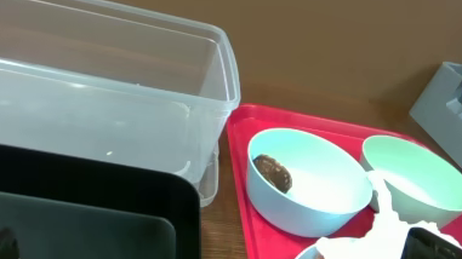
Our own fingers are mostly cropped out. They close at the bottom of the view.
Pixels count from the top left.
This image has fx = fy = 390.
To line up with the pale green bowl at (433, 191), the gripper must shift right.
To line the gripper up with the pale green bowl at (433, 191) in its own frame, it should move 0.249 metres right and 0.208 metres down.
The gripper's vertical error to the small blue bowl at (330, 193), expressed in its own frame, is 0.180 metres down.
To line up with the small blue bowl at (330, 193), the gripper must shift right.
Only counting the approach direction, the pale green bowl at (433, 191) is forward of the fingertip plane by 0.287 metres.
